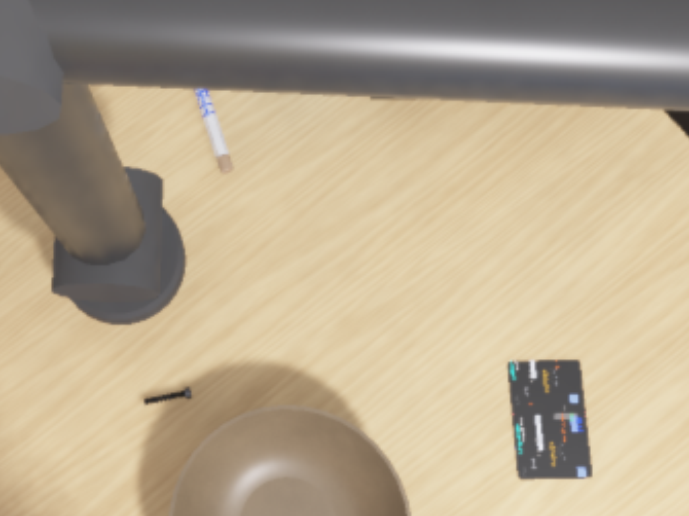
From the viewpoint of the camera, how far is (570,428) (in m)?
0.916

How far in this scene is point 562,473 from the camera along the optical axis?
909 mm

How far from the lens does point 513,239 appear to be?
3.091 ft

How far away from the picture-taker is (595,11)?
0.440 metres

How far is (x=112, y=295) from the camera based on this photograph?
82.0 centimetres

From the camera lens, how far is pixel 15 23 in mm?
398

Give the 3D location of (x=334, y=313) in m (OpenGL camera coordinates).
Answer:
(-0.009, -0.042, -0.921)

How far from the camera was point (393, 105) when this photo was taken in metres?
0.957

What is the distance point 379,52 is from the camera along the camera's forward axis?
1.415 ft

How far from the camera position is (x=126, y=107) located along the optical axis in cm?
94.1
